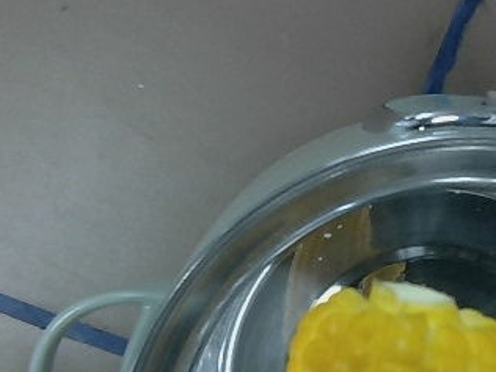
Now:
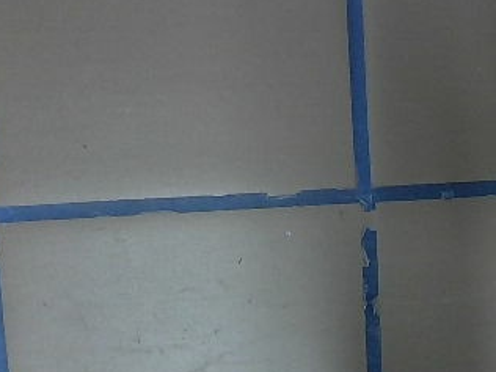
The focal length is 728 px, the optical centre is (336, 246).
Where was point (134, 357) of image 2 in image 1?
out of view
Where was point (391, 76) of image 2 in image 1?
out of view
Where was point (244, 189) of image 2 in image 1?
out of view
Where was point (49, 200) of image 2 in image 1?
out of view
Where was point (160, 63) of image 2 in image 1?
out of view
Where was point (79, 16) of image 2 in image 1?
out of view
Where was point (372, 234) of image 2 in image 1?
out of view
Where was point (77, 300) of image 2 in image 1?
out of view
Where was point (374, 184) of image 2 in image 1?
out of view
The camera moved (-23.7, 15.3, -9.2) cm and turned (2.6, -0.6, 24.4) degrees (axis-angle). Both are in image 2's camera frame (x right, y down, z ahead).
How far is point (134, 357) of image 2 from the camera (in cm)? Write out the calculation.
Same point in image 1: out of view, so can't triangulate
Depth ≈ 47.4 cm
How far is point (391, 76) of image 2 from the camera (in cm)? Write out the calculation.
Same point in image 1: out of view, so can't triangulate
Depth ≈ 46.2 cm
